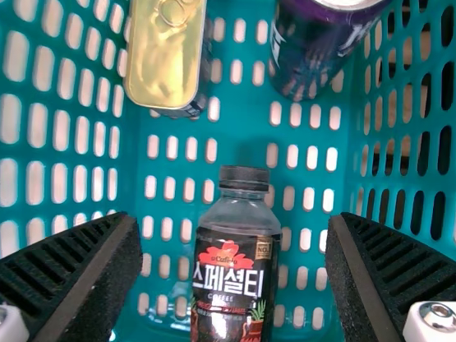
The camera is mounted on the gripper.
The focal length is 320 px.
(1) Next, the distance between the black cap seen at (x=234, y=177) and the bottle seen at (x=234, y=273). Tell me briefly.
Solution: Around 7.0 cm.
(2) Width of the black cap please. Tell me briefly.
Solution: Somewhere near 1.6 cm.
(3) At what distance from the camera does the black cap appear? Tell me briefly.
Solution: 23.9 cm from the camera.
